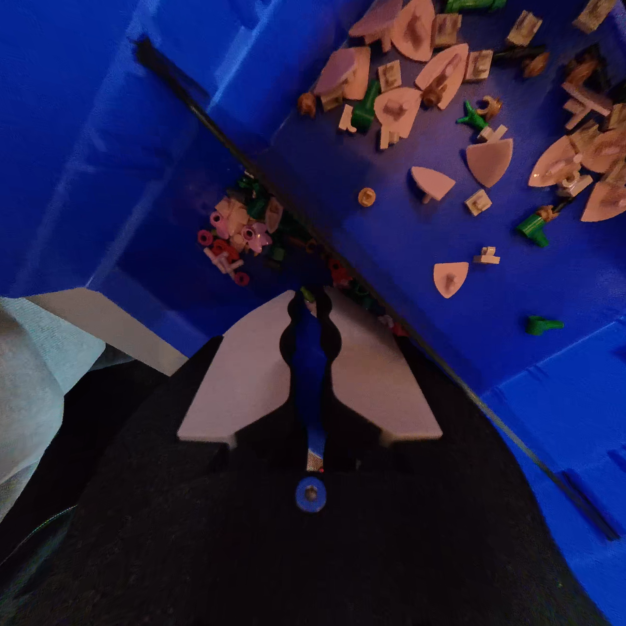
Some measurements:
**Question:** The spot at x=516, y=277 vs the spot at x=596, y=10: is the first one nearer the camera? (yes/no)
**Answer:** no

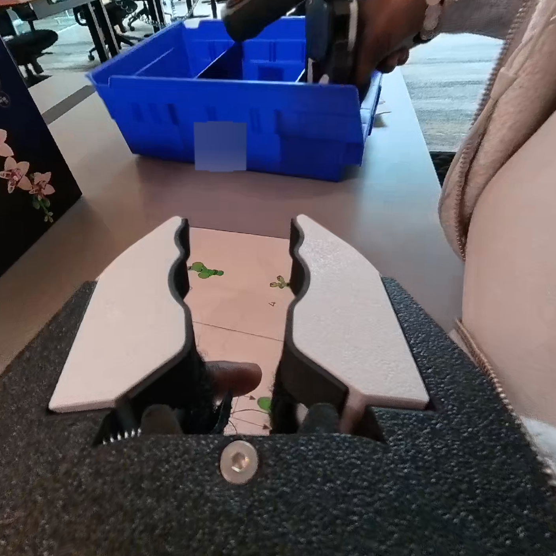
**Question:** The spot at x=477, y=401 vs the spot at x=135, y=531: is the first one nearer the camera? (yes/no)
**Answer:** no

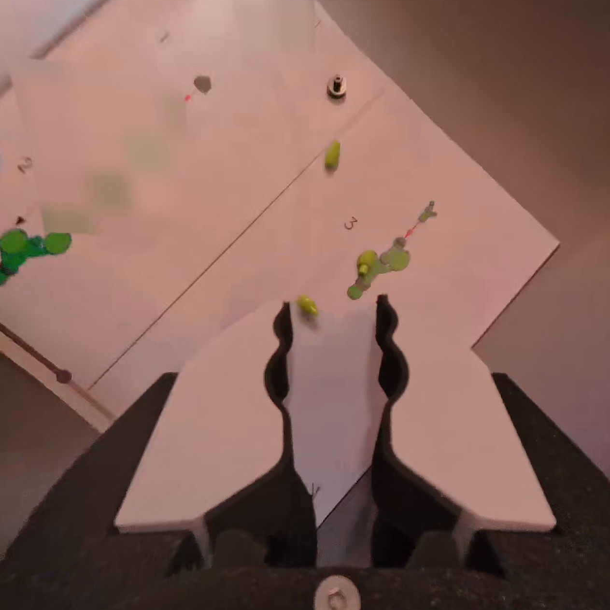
**Question:** The spot at x=67, y=585 vs the spot at x=113, y=7: is the first one nearer the camera? (yes/no)
**Answer:** yes

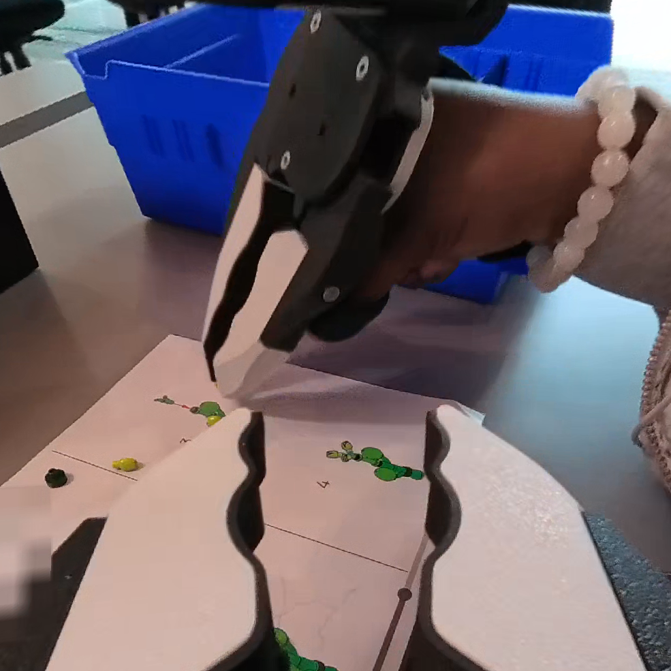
**Question:** The spot at x=109, y=166 vs the spot at x=328, y=255: is the first one nearer the camera? (yes/no)
**Answer:** no

